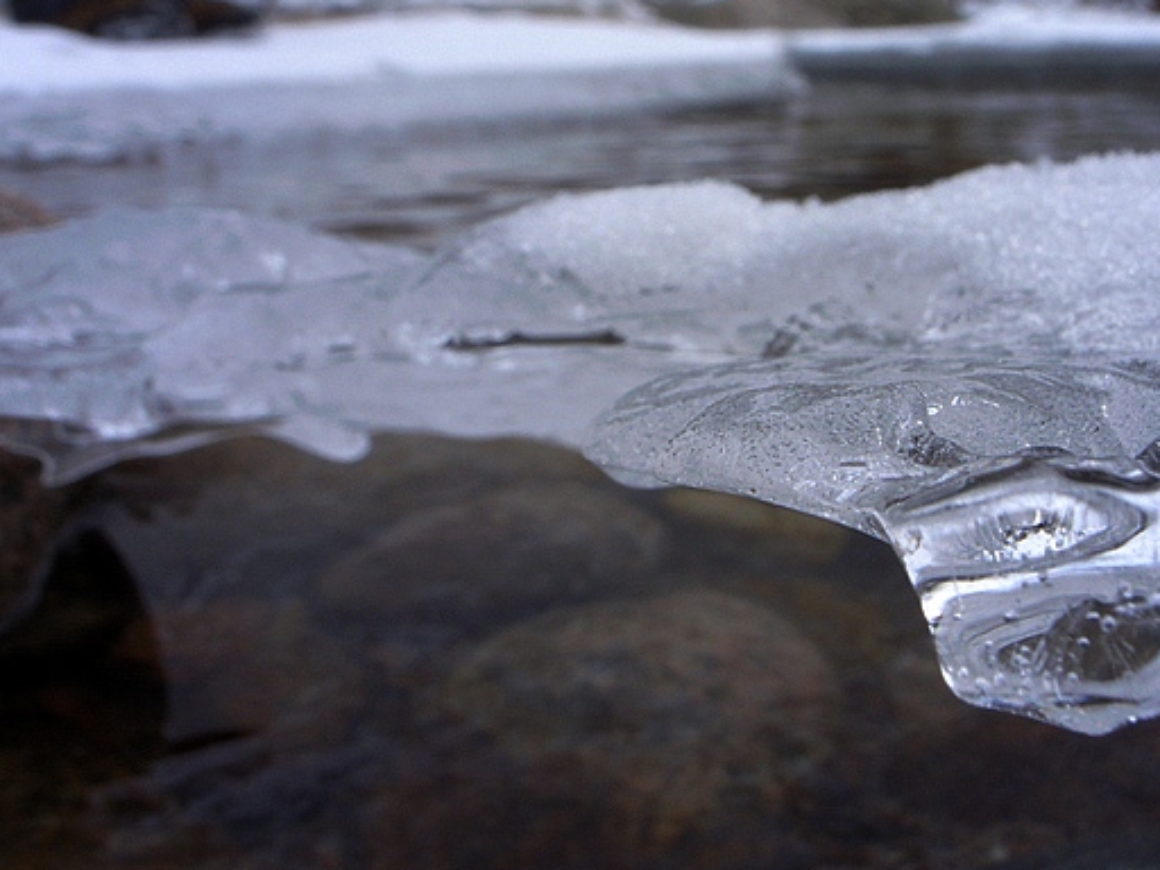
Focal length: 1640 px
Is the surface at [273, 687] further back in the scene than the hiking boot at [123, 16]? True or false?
False.
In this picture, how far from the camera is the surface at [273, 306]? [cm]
115.6 cm.
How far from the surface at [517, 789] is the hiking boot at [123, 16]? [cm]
Estimated: 198.2 cm.
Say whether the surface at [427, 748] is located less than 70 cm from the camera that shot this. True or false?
False.
